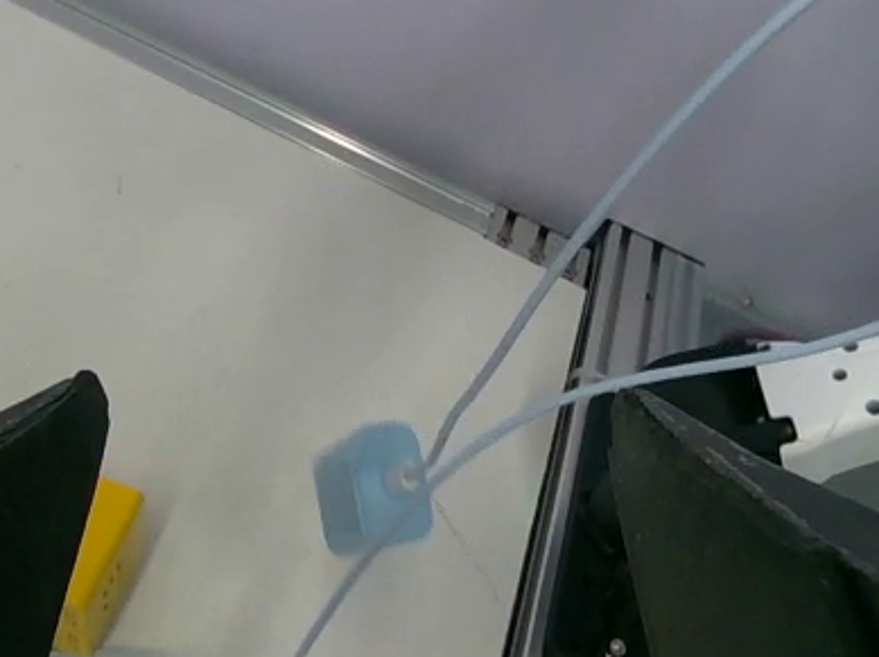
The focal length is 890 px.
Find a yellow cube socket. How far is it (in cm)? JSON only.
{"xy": [114, 540], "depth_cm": 38.2}
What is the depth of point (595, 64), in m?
0.656
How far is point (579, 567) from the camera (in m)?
0.512
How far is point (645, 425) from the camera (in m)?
0.130
